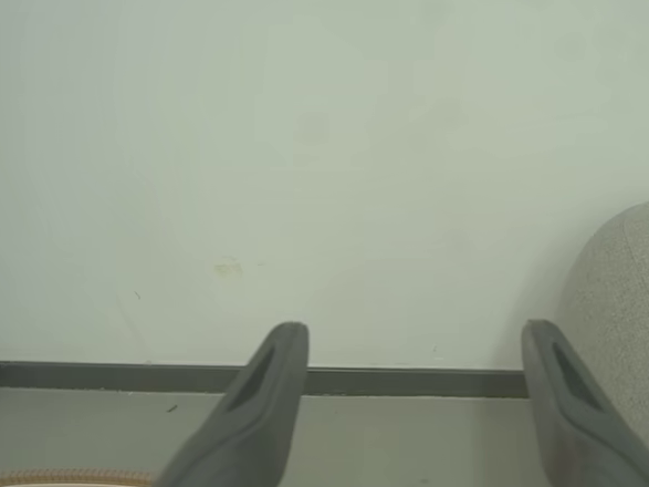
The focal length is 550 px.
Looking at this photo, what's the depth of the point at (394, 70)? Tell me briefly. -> About 0.497 meters.
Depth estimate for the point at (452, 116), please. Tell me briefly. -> That's 0.502 meters.
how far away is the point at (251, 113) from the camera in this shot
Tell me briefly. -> It's about 0.555 meters away.
